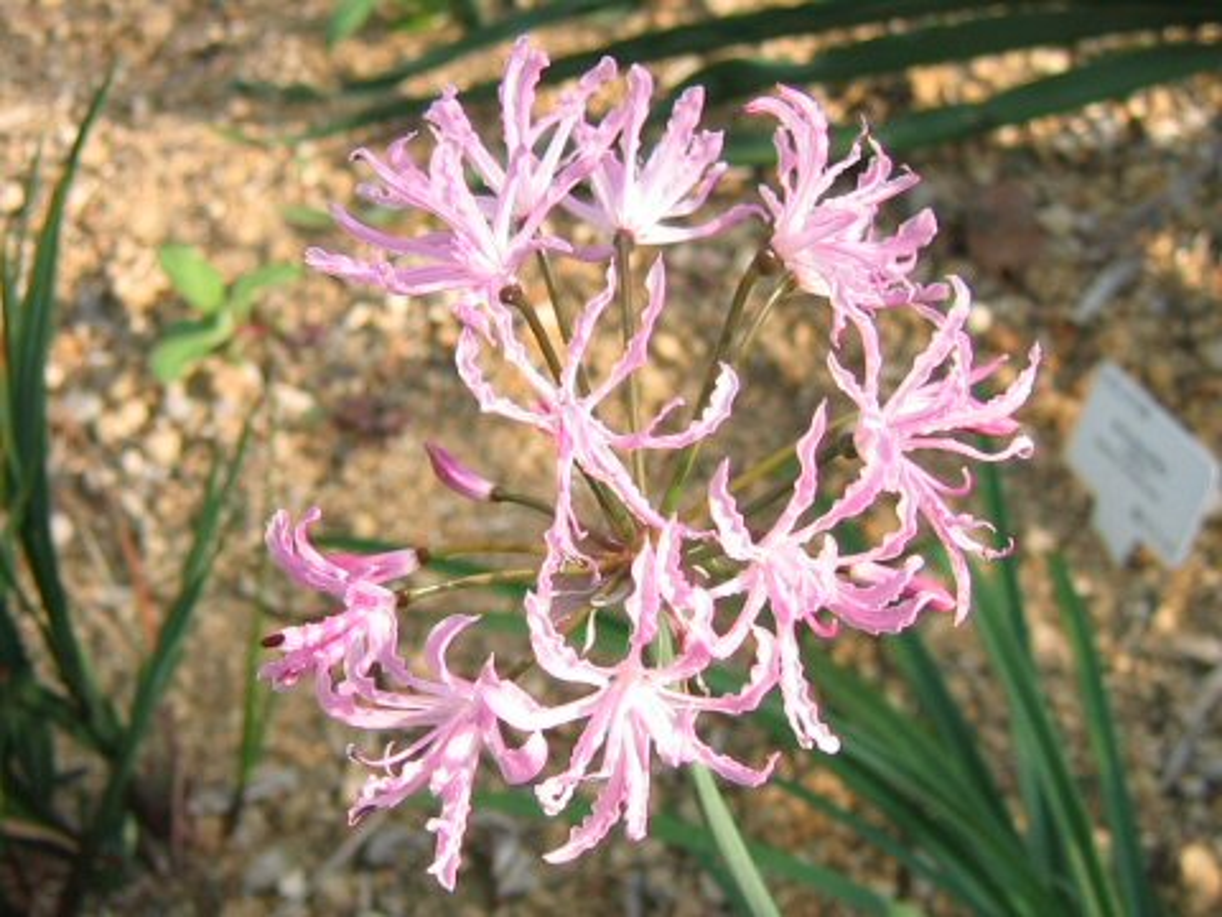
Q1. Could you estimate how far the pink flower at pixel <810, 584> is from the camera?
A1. ~52.3 centimetres

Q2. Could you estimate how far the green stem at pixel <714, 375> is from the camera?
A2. ~56.2 centimetres

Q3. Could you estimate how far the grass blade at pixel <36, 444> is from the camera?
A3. ~73.9 centimetres

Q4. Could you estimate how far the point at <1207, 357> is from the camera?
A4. ~96.6 centimetres

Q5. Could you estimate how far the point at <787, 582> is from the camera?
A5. ~52.3 centimetres

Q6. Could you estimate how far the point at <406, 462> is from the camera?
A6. ~95.0 centimetres

